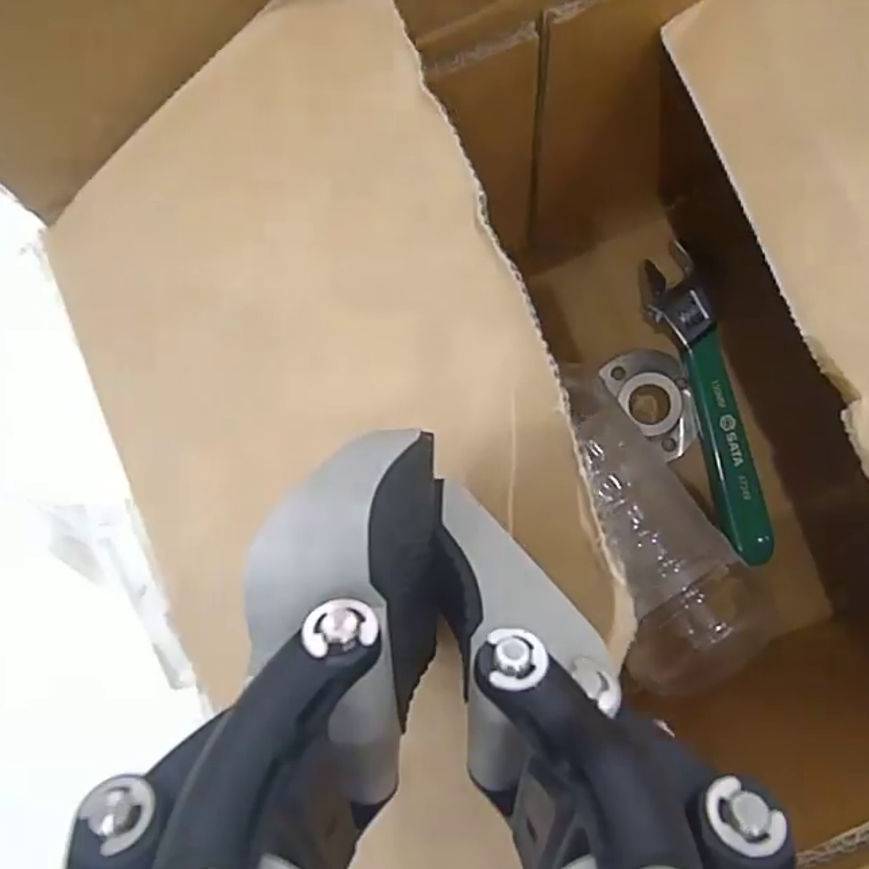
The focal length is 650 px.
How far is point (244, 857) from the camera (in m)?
0.066
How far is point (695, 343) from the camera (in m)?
0.306
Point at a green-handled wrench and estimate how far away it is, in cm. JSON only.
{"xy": [721, 443], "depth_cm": 30.3}
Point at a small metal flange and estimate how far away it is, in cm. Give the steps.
Pixel: (653, 401)
Endpoints: (625, 353), (698, 443)
Span in the image = sqrt((698 - 625)^2 + (443 - 353)^2) = 116 px
Real span: about 5.6 cm
Distance from the camera = focal length * real span / span in the image = 650 * 5.6 / 116 = 31.4 cm
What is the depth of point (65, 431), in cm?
35.1
